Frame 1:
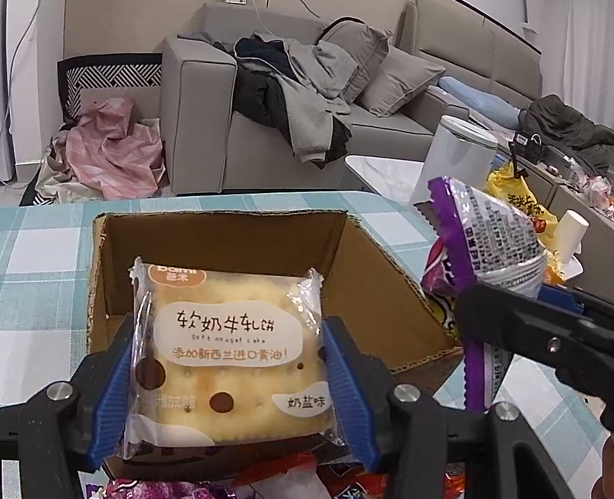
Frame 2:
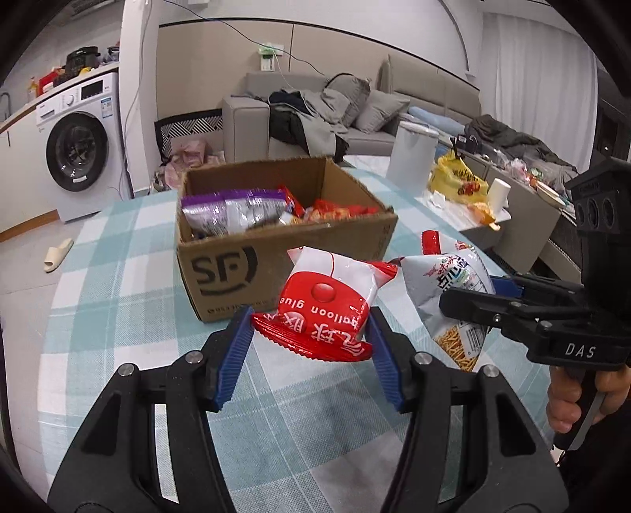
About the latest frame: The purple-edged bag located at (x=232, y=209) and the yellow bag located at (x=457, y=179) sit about 41.7 in from each other.
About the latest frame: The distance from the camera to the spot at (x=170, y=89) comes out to 60.2 in.
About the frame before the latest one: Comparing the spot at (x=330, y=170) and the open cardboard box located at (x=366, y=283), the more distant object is the spot at (x=330, y=170).
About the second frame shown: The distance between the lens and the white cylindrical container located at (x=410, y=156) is 33.2 in.
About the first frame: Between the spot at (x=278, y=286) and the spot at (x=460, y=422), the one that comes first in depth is the spot at (x=460, y=422).
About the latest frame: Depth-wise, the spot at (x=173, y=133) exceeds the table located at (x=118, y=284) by 59.2 in.
